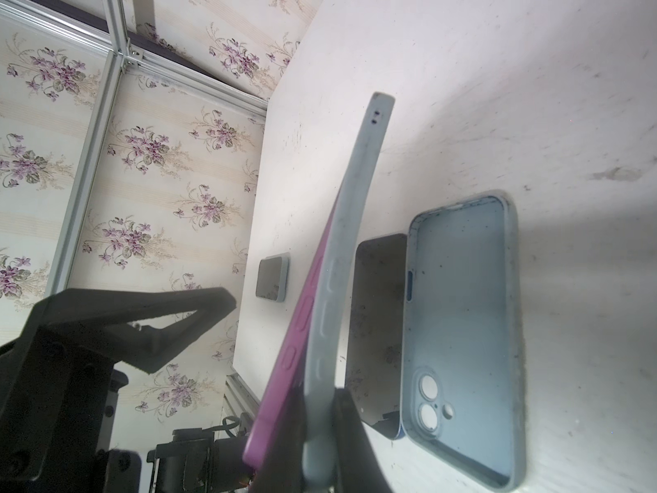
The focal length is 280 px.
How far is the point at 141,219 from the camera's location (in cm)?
67.6

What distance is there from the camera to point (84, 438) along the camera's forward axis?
4.88 inches

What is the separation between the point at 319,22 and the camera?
527mm

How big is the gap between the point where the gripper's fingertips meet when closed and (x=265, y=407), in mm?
17

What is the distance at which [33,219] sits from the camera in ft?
1.877

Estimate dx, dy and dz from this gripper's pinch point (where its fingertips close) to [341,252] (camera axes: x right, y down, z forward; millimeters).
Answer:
(10, -48, 4)

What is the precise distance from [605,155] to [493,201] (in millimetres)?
51

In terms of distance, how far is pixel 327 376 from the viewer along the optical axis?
0.286 feet

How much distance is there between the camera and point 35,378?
0.361 feet

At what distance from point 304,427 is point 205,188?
0.791m

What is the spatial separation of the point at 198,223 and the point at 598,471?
2.598ft

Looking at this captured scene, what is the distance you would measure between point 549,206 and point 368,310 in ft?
0.498

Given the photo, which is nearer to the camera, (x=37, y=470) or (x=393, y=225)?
(x=37, y=470)

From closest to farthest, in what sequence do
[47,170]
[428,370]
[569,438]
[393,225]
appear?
[569,438] < [428,370] < [393,225] < [47,170]

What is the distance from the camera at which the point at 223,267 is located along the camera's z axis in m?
0.760

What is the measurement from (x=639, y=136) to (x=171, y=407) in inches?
33.29

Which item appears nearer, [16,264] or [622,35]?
[622,35]

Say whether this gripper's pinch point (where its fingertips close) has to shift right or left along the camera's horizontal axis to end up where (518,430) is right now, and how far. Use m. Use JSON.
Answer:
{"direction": "right", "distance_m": 0.101}

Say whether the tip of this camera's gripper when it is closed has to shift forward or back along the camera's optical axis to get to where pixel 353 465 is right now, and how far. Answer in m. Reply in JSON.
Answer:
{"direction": "back", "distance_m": 0.032}

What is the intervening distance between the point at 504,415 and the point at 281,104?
2.281 feet

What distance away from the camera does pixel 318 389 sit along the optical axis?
85 millimetres

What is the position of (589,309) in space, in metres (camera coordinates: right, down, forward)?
(0.118, 0.027, 0.131)

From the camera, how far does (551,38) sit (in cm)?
16.4

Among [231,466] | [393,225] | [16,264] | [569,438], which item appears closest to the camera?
[569,438]

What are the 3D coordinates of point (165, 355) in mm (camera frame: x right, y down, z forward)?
(-95, 59, 157)

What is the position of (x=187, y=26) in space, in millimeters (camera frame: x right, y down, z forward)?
(-354, -514, 671)

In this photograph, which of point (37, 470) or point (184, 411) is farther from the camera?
point (184, 411)
